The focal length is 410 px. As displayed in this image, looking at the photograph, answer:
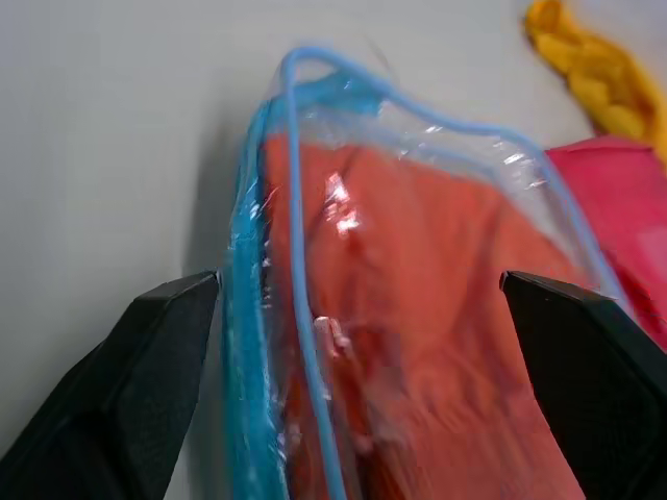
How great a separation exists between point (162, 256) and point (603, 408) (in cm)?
12.6

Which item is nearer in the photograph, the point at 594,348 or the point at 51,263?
the point at 594,348

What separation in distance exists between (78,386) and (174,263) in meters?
0.084

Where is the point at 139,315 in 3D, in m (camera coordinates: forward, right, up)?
(0.068, -0.032, -0.011)

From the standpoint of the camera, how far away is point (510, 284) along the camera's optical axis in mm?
97

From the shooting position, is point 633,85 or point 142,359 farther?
point 633,85

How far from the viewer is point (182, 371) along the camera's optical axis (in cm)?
8.0

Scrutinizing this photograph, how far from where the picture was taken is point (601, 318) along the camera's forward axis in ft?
0.234

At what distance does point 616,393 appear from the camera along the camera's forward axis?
0.205ft

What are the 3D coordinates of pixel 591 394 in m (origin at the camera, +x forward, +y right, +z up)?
(0.067, 0.044, -0.024)

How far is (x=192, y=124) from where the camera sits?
0.567ft

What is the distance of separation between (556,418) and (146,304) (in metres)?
0.077

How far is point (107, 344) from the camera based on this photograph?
63mm

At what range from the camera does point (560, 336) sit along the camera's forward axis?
3.04 inches

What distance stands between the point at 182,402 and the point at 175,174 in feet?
0.312

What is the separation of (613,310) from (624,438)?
2.3 centimetres

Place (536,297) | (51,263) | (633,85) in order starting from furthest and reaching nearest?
(633,85)
(51,263)
(536,297)

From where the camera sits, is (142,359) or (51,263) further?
(51,263)

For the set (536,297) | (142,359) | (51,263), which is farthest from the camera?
(51,263)

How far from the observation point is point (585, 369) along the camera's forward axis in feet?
0.227

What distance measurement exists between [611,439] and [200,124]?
17.0 cm

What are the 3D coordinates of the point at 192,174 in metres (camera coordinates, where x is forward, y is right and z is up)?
(0.160, -0.053, 0.029)

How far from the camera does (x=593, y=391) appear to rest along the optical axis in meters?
0.067
